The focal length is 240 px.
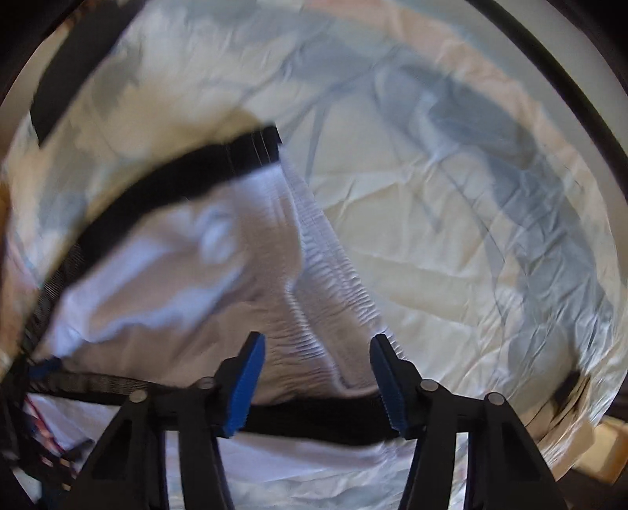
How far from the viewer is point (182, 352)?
0.154 m

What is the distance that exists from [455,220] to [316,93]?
0.148 m

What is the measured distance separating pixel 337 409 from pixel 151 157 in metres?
0.251

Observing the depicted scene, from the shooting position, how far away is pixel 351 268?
163 mm

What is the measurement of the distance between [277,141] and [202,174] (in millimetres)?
56

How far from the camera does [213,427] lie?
0.058 metres

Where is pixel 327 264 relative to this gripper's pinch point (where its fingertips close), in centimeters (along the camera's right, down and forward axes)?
(0.8, -4.0, 3.5)

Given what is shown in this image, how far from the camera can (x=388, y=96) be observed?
15.1 centimetres

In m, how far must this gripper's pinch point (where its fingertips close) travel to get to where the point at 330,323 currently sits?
0.037

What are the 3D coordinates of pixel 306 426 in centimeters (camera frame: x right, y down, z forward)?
(-0.5, 11.7, 15.3)

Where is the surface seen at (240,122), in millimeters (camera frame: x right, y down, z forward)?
(-56, -113, 155)

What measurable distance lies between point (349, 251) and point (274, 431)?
0.143m

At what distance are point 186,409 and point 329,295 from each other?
11.9 centimetres

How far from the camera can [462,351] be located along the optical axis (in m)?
0.167

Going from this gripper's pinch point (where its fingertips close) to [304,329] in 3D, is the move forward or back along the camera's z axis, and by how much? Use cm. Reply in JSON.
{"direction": "forward", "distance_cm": 3.5}

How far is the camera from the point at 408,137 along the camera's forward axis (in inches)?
6.16

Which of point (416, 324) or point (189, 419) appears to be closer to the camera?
point (189, 419)

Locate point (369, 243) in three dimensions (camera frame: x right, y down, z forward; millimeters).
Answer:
(38, -17, 162)

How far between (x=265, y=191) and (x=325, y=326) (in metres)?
0.100

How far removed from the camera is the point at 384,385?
0.090 m

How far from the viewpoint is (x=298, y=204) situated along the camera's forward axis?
6.22 inches

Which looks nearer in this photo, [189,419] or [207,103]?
[189,419]

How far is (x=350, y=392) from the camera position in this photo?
0.164 metres

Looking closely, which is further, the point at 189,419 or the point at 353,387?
the point at 353,387

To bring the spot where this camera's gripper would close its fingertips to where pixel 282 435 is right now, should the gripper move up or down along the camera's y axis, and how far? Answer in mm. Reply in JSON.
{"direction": "down", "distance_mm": 88}
